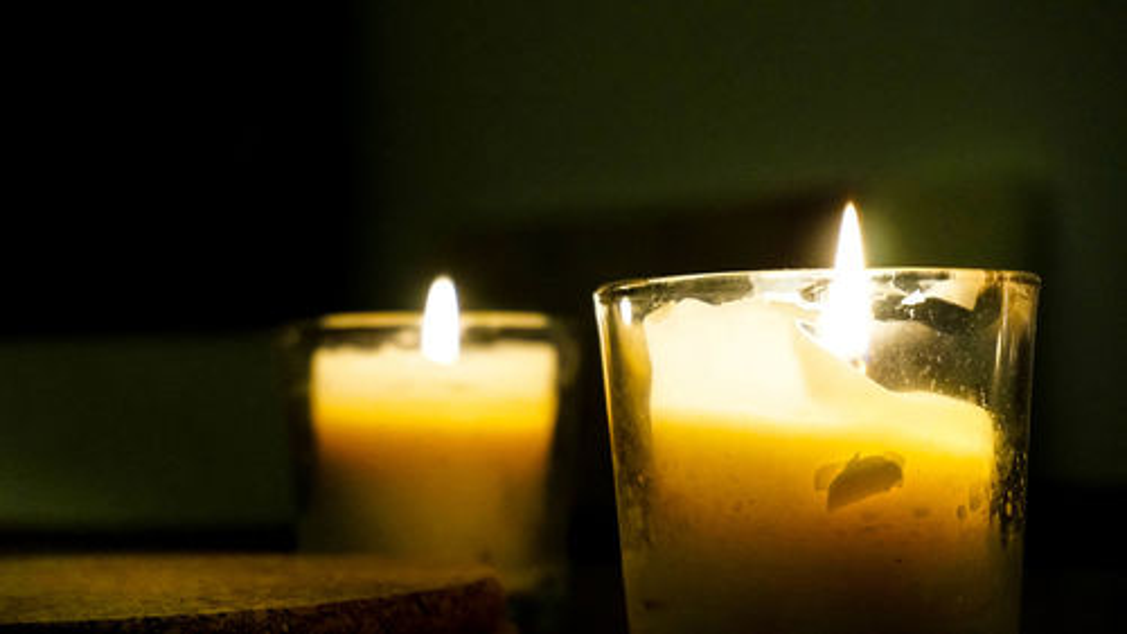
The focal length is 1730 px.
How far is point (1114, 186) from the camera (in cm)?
47.4
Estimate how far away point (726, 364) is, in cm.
25.0
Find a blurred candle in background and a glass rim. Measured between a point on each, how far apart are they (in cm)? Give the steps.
Blurred candle in background: at (433, 436), depth ≈ 35.1 cm
Glass rim: at (814, 276), depth ≈ 24.8 cm
Offset across the image ≈ 6.9 cm
Depth offset = 35.1 − 24.8 = 10.3 cm
Distance = √(offset across the image² + depth offset²) = √(6.9² + 10.3²) = 12.4 cm
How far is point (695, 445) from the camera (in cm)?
25.0
